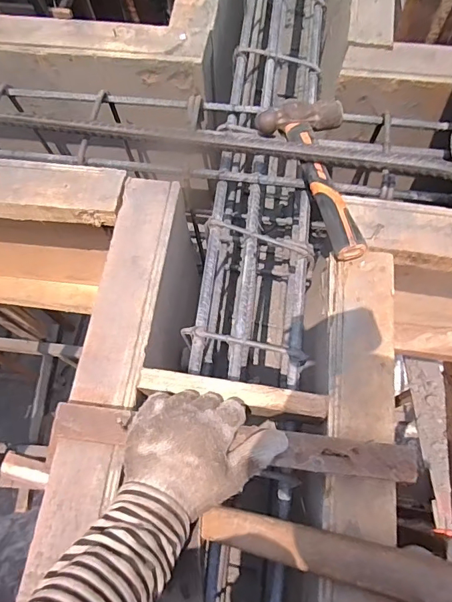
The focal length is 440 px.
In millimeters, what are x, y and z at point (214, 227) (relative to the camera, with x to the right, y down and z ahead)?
(-16, -100, 594)

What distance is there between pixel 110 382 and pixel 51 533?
0.149 meters

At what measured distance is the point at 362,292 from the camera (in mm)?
503

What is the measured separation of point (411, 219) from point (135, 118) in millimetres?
495

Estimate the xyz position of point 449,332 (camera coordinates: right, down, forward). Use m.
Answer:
(0.436, 0.062, 0.858)

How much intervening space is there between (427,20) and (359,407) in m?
1.010

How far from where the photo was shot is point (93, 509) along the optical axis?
42.3cm

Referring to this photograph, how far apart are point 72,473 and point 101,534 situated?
0.332ft

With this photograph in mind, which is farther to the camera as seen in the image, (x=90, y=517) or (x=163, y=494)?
(x=90, y=517)

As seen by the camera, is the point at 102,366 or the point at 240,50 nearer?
the point at 102,366

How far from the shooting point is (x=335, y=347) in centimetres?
48.2

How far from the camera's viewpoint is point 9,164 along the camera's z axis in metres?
0.577

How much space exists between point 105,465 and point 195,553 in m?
0.123

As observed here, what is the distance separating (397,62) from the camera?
0.626 m

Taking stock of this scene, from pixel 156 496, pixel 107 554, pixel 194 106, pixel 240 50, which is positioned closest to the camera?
pixel 107 554

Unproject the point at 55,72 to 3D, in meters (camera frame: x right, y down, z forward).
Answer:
(-0.265, -0.354, 0.680)

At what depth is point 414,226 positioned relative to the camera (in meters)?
0.527

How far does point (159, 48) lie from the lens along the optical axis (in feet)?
2.106

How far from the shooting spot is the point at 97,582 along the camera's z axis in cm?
31.4

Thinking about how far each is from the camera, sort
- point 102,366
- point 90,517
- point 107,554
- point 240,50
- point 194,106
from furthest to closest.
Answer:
point 240,50 → point 194,106 → point 102,366 → point 90,517 → point 107,554

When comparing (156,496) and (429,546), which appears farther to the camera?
(429,546)

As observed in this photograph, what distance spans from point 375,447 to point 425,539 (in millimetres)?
467

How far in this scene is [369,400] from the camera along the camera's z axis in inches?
18.07
